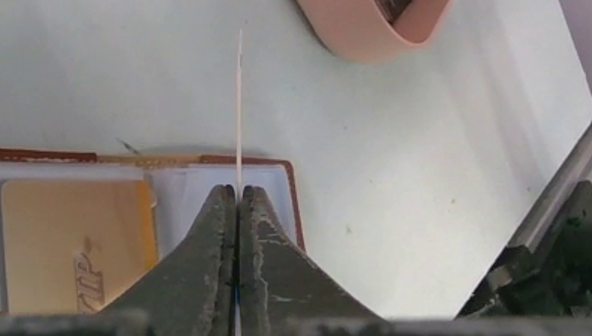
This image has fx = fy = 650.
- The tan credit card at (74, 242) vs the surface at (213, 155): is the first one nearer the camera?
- Yes.
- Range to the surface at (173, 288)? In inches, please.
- 3.4in.
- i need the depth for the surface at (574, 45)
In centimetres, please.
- 71.4cm.
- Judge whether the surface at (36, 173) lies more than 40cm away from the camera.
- No.
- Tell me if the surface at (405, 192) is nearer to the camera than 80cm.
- Yes.
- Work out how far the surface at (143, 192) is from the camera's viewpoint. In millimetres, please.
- 218mm.
